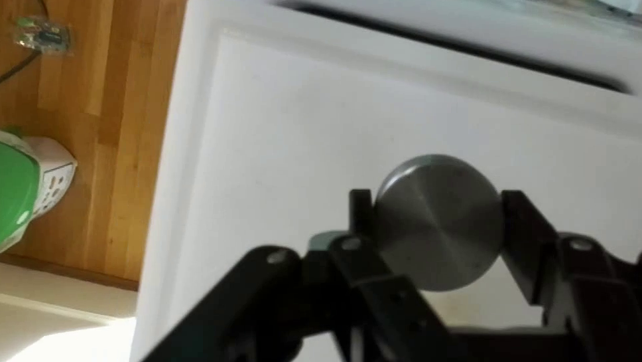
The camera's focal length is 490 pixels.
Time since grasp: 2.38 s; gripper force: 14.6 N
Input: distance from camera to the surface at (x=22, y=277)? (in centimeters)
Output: roughly 135.5 centimetres
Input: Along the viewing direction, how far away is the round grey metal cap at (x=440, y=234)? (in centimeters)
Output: roughly 15.5 centimetres
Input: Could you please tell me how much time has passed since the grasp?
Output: 2.38 s
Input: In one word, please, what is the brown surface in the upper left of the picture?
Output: Floor
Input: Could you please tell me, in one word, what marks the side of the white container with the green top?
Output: Spots
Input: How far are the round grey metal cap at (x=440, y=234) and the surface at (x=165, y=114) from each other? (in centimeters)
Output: roughly 123.2 centimetres
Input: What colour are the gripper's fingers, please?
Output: Black
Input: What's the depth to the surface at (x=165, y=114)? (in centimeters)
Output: roughly 128.8 centimetres
